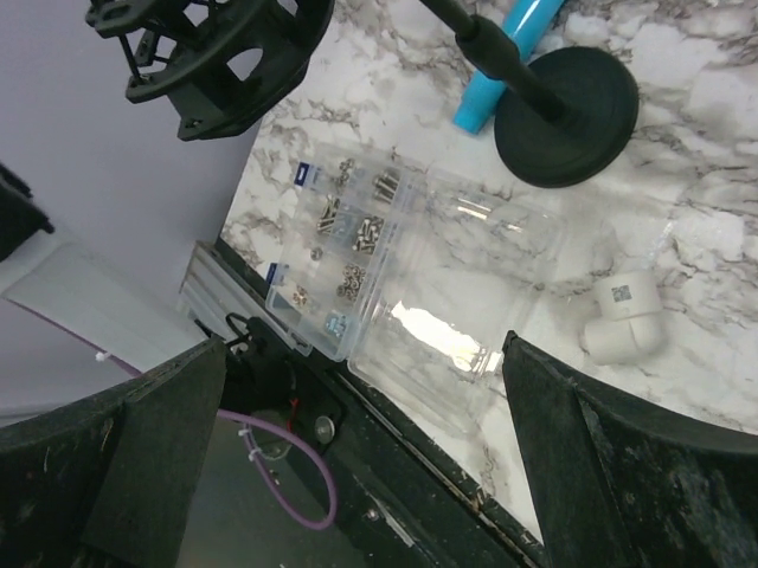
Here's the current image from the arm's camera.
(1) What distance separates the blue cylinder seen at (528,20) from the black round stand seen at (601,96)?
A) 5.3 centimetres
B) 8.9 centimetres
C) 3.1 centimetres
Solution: B
